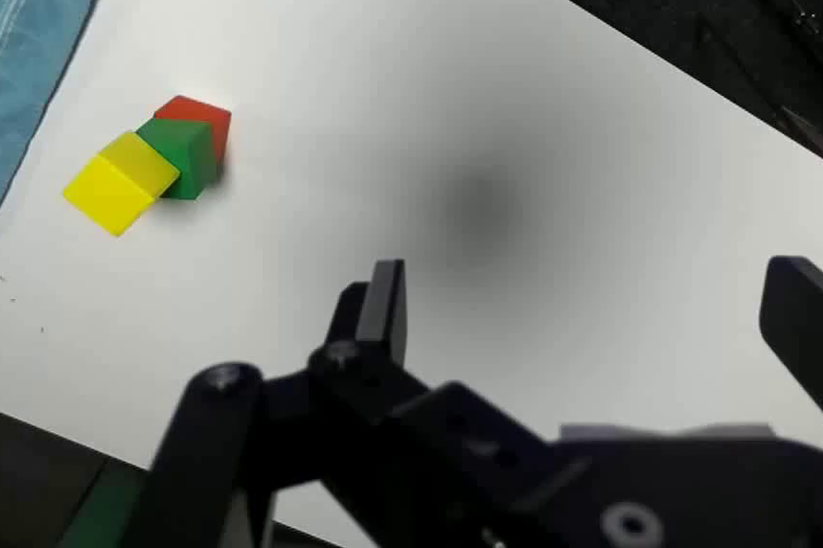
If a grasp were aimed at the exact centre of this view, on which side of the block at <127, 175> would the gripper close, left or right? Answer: right
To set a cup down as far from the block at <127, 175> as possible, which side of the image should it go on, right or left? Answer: right
